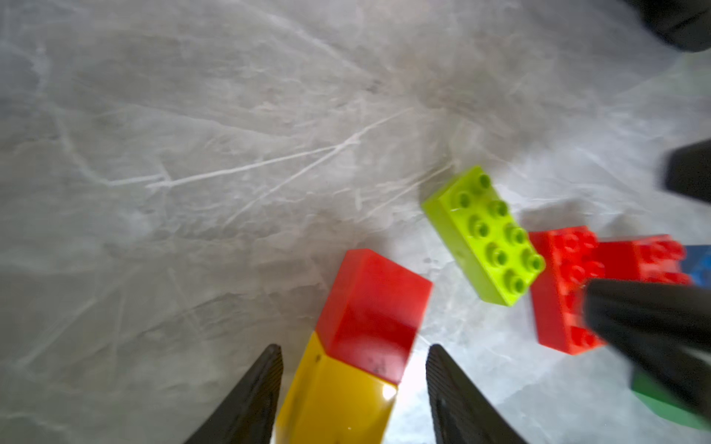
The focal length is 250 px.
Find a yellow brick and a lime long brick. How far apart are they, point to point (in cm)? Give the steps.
Yellow brick: at (337, 407), depth ~ 8.5 cm
Lime long brick: at (500, 261), depth ~ 12.6 cm
Gap in the image plane ~ 8.9 cm
Depth gap = 12.6 - 8.5 = 4.1 cm
Total distance = sqrt(gap in the image plane**2 + depth gap**2) = sqrt(8.9**2 + 4.1**2) = 9.8 cm
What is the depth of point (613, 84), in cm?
20.3
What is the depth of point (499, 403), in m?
0.139
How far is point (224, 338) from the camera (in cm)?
10.6
